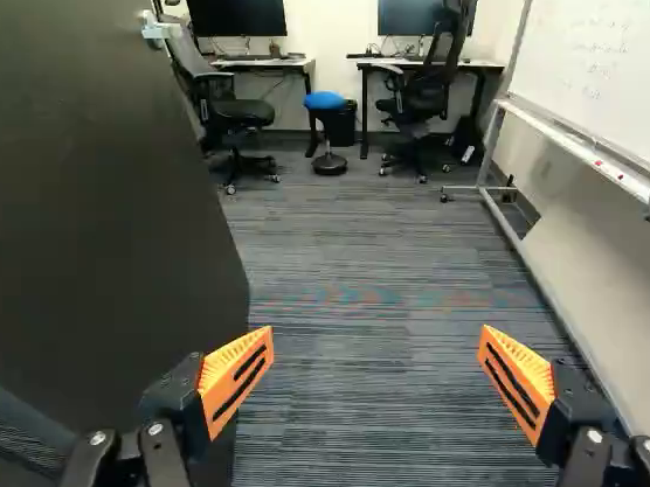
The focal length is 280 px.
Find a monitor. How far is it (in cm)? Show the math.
Pixel: (223, 9)
Endpoints: (190, 10), (283, 9)
Span in pixels = sqrt((283 - 190)**2 + (10 - 9)**2) = 93 px
True span ~ 80.3 cm
Distance = focal length * true span / span in pixels = 280 * 80.3 / 93 = 241.8 cm
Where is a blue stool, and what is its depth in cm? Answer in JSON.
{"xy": [323, 103], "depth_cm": 208.5}
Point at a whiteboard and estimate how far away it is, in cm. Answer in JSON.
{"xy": [627, 56], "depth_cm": 84.5}
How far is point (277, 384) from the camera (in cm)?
104.8
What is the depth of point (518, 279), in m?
1.48
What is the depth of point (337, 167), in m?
2.43
